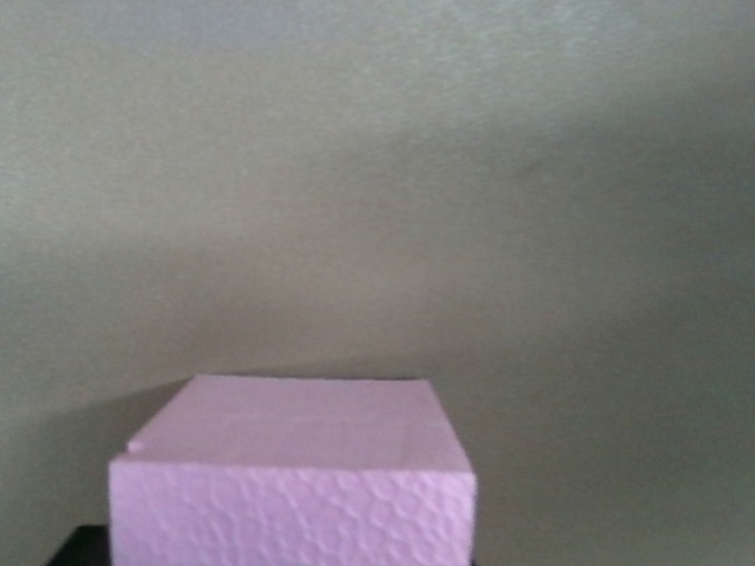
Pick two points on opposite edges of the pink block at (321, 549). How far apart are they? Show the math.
True size ≈ 6.2 cm
Opposite edges: (113, 549), (471, 549)
Size in pixels = 471 − 113 = 358 px
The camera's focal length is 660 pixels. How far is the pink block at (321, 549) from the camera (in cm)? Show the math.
Depth = focal length × true size ÷ size in pixels = 660 × 6.2 ÷ 358 = 11.4 cm
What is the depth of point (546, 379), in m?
0.171
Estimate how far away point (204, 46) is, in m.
0.147
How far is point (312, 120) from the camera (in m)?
0.152
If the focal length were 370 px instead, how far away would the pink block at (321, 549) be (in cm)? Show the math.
Depth = focal length × true size ÷ size in pixels = 370 × 6.2 ÷ 358 = 6.4 cm
